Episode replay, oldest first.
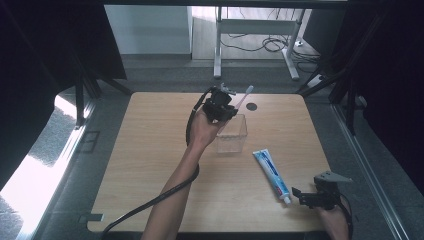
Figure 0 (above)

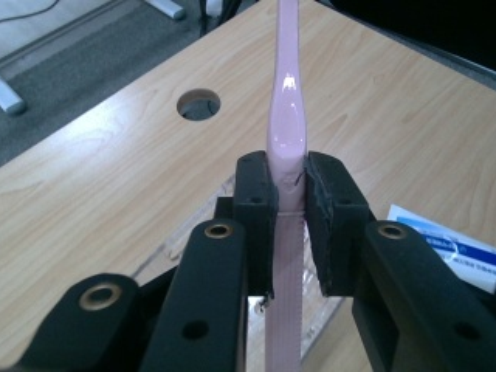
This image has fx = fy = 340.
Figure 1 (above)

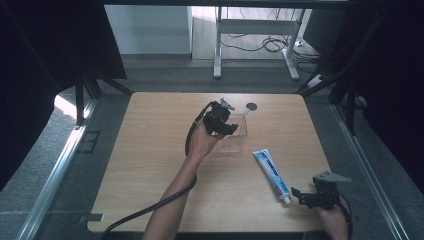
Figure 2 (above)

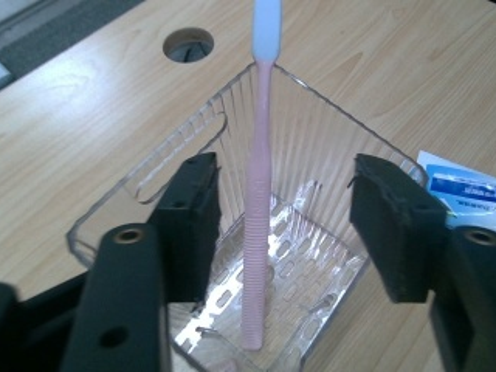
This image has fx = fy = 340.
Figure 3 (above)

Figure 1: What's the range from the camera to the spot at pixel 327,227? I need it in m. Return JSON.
{"answer_m": 0.082}
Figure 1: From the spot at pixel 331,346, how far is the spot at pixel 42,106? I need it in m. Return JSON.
{"answer_m": 1.321}
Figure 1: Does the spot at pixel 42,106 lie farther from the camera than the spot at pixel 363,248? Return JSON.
{"answer": true}
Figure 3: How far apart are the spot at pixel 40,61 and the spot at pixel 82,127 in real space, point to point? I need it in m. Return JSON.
{"answer_m": 1.155}
